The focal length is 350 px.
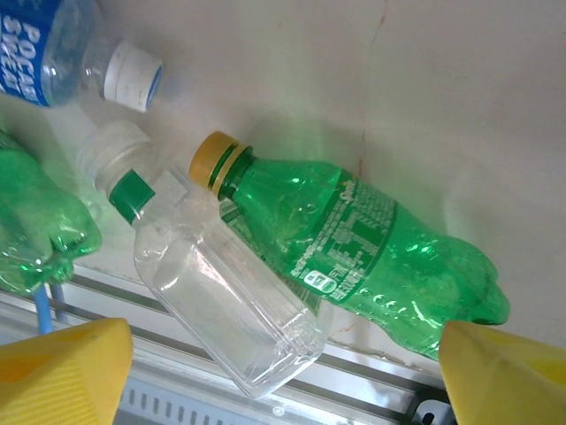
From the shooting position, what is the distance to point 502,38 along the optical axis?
16.3cm

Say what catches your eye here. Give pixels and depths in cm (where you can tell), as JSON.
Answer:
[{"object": "green bottle", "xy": [371, 240], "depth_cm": 14.7}, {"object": "clear square bottle", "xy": [222, 302]}]

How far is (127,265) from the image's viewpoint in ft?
0.80

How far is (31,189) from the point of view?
0.19m

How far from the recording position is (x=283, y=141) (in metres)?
0.20

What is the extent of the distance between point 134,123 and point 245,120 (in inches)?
2.74

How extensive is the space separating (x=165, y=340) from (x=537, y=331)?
0.25 metres

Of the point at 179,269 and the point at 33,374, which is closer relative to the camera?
the point at 33,374

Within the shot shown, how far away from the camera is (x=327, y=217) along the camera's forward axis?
0.15m

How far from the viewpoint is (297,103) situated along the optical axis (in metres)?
0.19

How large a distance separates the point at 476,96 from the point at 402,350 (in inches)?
6.25

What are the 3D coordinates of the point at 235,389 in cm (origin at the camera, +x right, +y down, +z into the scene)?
(-3.5, 13.3, 26.1)

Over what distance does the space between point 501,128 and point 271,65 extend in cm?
12.3

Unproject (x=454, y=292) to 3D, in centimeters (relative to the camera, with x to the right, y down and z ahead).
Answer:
(7.9, 3.7, 15.8)

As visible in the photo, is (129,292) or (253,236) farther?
(129,292)

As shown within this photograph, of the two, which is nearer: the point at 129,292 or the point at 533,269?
the point at 533,269

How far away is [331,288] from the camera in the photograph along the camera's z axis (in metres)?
0.15

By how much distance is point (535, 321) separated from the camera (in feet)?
0.67
